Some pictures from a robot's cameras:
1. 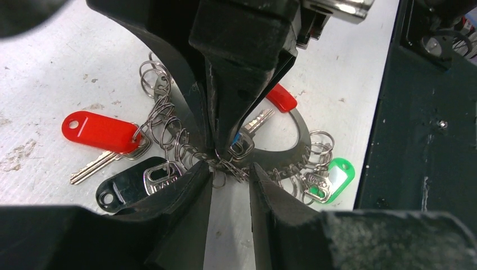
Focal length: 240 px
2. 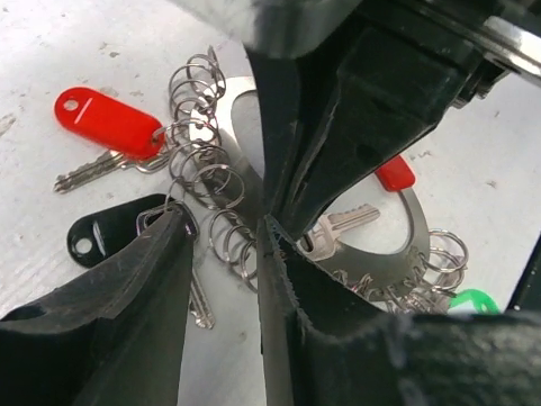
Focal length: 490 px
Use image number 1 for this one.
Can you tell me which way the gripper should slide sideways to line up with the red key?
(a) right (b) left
(b)
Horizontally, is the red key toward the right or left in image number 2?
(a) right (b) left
(b)
